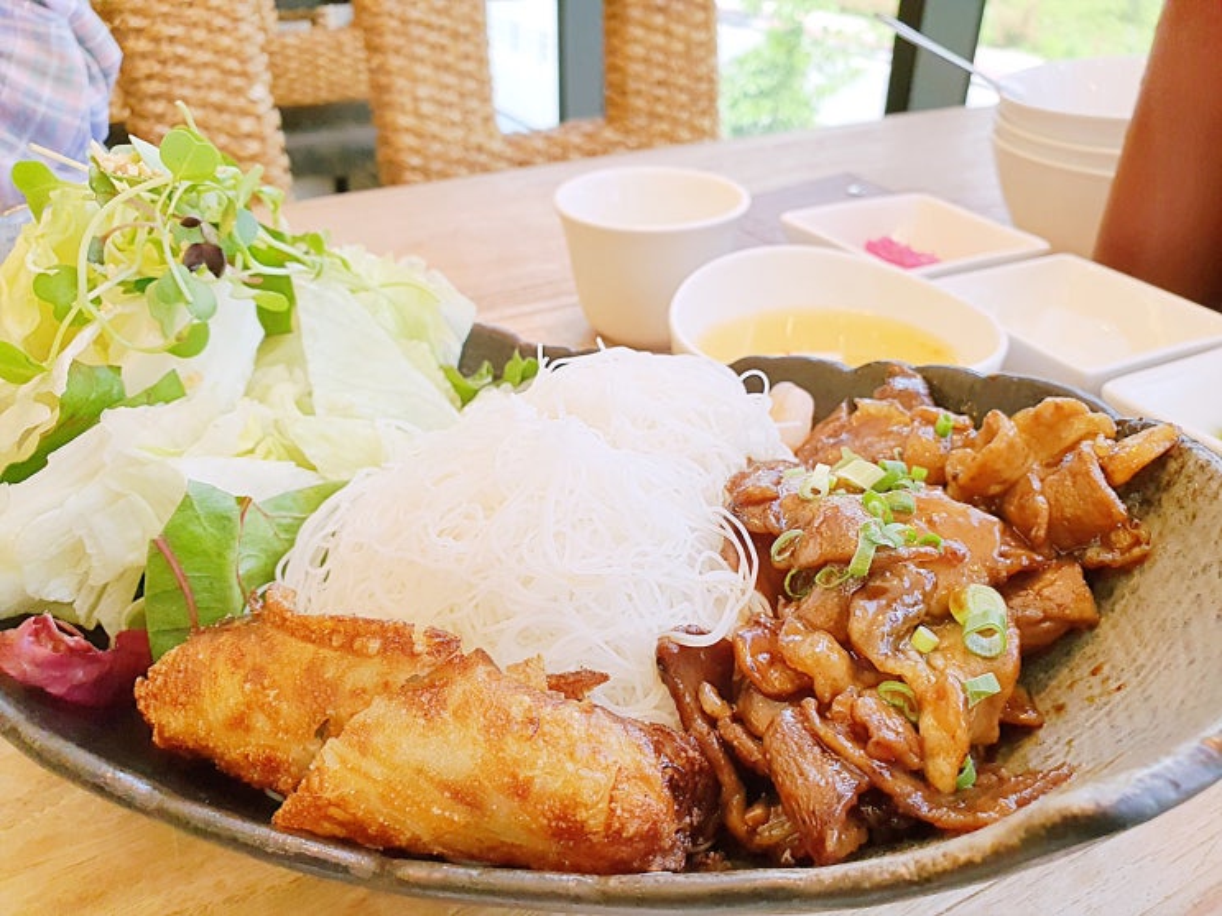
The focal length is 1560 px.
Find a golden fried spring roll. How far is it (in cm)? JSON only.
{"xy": [507, 780], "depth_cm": 28.3}
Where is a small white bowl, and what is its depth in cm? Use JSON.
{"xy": [821, 308], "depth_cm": 47.1}
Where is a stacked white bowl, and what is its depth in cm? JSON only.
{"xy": [1063, 143], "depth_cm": 52.9}
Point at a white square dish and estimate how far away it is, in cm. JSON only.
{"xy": [913, 232], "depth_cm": 54.8}
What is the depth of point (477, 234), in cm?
58.6
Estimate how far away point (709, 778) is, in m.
0.304
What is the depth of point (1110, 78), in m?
0.583
